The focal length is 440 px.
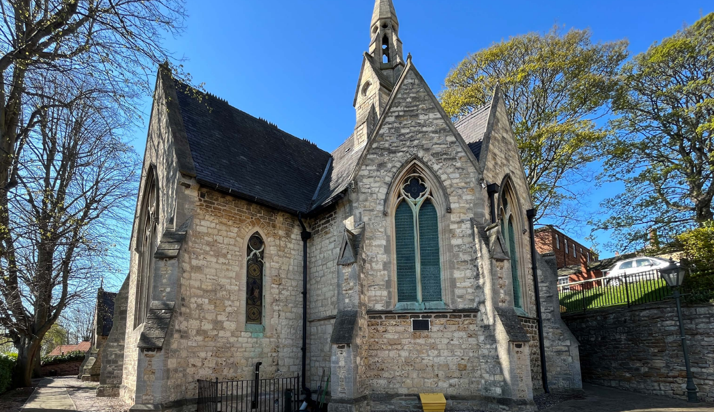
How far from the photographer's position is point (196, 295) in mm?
10992

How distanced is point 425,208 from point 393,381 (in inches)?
173

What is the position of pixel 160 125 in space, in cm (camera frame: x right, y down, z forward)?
(-616, -253, 1384)

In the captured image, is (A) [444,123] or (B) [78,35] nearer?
(B) [78,35]

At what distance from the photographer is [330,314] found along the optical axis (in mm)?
12070

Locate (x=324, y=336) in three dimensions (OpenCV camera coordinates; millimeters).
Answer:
(-895, 3595, 12148)

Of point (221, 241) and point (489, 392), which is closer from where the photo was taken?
point (489, 392)

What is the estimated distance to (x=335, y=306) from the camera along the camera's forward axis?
1199cm

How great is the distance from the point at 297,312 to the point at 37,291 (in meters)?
7.45

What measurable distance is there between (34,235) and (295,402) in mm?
7873

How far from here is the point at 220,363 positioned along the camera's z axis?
36.2ft

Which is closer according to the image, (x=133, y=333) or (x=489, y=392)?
(x=489, y=392)

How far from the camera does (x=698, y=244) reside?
43.4ft

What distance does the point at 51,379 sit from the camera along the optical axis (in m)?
24.4

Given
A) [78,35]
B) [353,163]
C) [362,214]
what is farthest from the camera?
[353,163]

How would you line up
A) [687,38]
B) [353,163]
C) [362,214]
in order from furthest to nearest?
[687,38] > [353,163] > [362,214]

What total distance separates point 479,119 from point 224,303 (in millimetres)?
9333

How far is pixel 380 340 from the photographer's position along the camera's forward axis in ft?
35.4

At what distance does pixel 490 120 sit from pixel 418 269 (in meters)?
5.07

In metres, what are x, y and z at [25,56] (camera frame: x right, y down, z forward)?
(-6.41, -2.90, 8.55)

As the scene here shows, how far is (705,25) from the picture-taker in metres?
18.1

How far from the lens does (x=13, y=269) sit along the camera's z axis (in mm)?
10789

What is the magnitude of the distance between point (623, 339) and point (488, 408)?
652 centimetres
